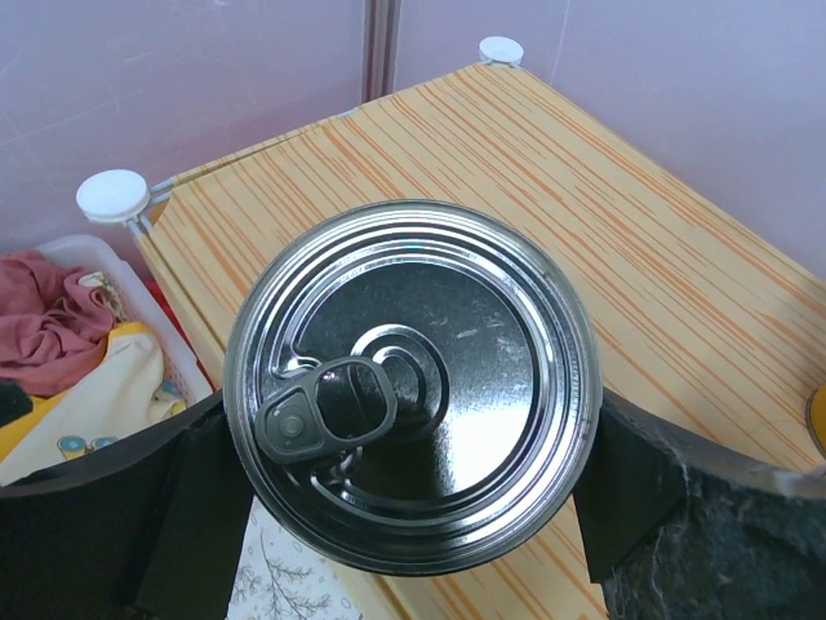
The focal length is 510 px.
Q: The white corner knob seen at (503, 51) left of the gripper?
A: no
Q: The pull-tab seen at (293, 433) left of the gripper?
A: yes
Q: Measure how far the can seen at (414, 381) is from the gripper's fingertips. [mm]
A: 44
